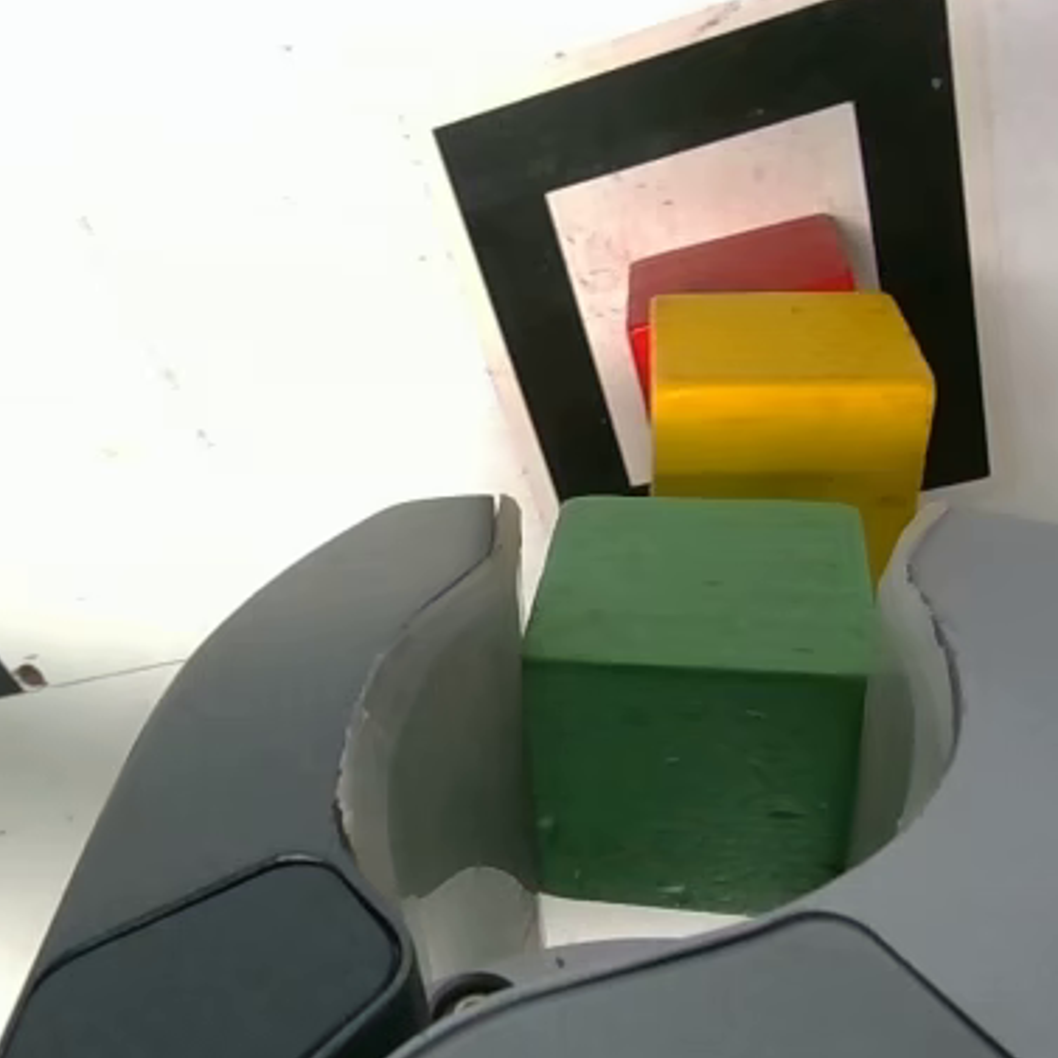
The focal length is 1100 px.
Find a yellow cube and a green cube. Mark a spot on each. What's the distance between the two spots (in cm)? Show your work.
Yellow cube: at (787, 391), depth ≈ 15.8 cm
Green cube: at (700, 644), depth ≈ 11.8 cm
Offset across the image ≈ 4.0 cm
Depth offset = 15.8 - 11.8 = 4.0 cm
Straight-line distance = √(offset across the image² + depth offset²) = √(4.0² + 4.0²) = 5.7 cm
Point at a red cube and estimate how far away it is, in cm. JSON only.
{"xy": [792, 256], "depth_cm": 21.5}
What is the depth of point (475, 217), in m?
0.227
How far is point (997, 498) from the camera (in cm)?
25.1
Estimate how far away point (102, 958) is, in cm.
6.9
